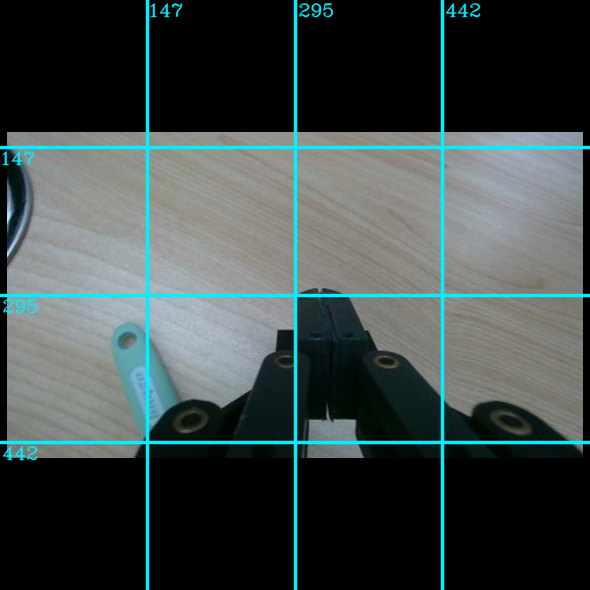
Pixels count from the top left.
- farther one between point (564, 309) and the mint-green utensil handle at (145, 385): point (564, 309)
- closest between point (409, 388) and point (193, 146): point (409, 388)
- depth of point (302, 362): 0.070 m
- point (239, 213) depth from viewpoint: 0.167 m
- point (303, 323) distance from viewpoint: 0.084 m
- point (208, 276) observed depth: 0.150 m
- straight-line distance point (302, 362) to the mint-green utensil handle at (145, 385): 0.084 m
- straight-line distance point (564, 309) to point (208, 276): 0.199 m
